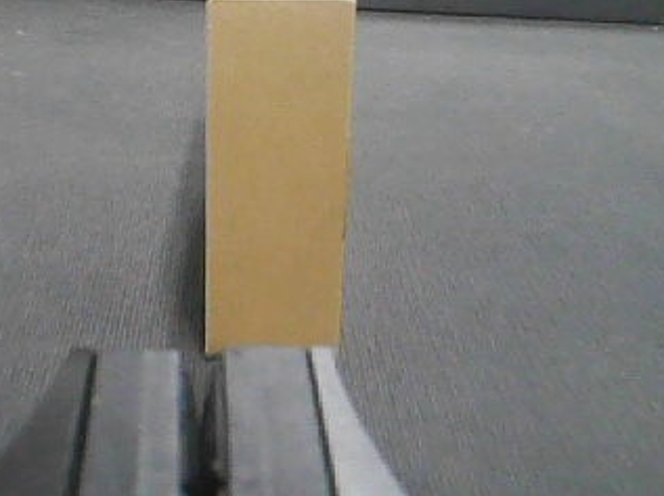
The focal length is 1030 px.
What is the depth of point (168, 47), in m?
0.877
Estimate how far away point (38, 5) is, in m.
0.995
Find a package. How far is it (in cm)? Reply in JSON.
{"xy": [279, 137], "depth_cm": 39.2}
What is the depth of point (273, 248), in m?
0.405
